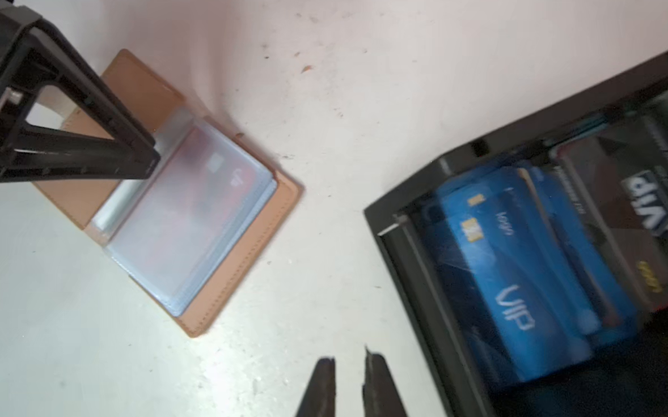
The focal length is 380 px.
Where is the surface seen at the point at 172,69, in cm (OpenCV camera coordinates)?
(-11.4, -9.3, 26.6)

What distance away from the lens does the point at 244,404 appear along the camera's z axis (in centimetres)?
23.6

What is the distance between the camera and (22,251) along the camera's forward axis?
10.57 inches

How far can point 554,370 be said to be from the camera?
7.84 inches

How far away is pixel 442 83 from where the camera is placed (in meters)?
0.237

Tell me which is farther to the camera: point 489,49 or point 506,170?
point 489,49

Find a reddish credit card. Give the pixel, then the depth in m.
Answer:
(204, 198), 0.238 m

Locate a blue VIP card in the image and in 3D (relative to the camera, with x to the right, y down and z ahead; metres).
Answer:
(505, 280), at (0.092, 0.035, 0.205)

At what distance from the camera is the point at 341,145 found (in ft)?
0.795

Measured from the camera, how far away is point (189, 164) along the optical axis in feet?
0.791

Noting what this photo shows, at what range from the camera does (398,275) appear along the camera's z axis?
0.649 ft

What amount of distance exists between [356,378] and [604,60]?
0.236 m

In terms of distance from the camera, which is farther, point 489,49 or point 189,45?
point 189,45

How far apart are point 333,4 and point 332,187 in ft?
0.399

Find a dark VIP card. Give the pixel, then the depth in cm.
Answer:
(652, 220), 19.4 cm

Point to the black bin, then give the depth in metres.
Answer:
(440, 350), 0.191 metres

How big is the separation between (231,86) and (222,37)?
37mm

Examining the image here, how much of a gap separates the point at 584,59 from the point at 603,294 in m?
0.134

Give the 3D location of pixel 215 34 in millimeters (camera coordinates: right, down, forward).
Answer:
(-85, -117, 264)

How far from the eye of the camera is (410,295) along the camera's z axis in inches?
7.76

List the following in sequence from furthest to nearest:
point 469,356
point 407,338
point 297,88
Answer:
1. point 297,88
2. point 407,338
3. point 469,356
